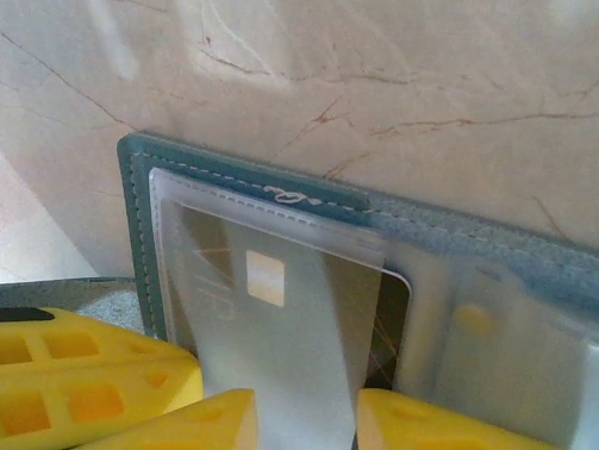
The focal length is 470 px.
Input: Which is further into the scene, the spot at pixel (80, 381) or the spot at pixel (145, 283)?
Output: The spot at pixel (145, 283).
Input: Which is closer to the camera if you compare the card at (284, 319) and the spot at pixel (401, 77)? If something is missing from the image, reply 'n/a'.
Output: The spot at pixel (401, 77).
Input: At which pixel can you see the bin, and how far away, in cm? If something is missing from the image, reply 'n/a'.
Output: n/a
